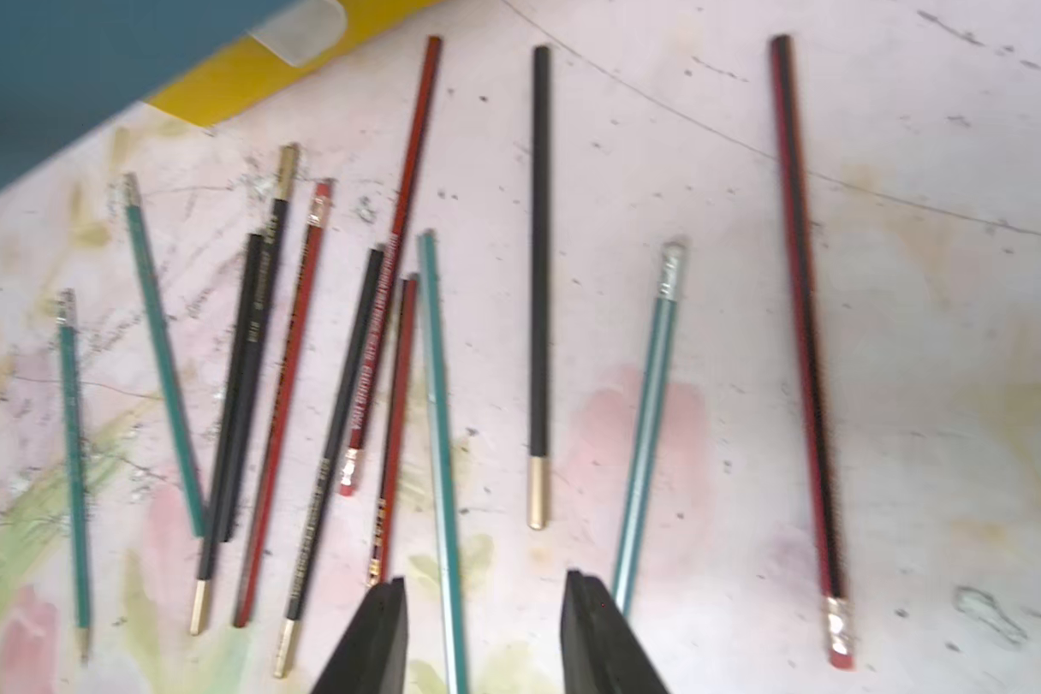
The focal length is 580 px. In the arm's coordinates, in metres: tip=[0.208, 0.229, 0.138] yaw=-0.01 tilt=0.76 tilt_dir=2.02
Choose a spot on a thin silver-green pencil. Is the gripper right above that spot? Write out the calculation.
Thin silver-green pencil: at (440, 458)
Going straight down, the gripper lands at: (615, 502)
Gap right in the picture ≈ -0.069 m
Gap up in the picture ≈ 0.012 m
Picture right, in the arm's axes = (cos(yaw), sin(yaw)) = (cos(-0.01), sin(-0.01)) = (1.000, -0.010)
Picture up, in the arm's axes = (-sin(yaw), cos(yaw)) = (0.010, 1.000)
Move = gap right · picture right + gap up · picture up = -0.069 · (1.000, -0.010) + 0.012 · (0.010, 1.000) = (-0.069, 0.013) m
New position = tip + move = (0.208, 0.229) + (-0.069, 0.013) = (0.139, 0.242) m
Length of the move = √((-0.069)² + 0.013²) = 0.070 m
Lined up (within 0.02 m)? 0.070 ≥ 0.02, so no
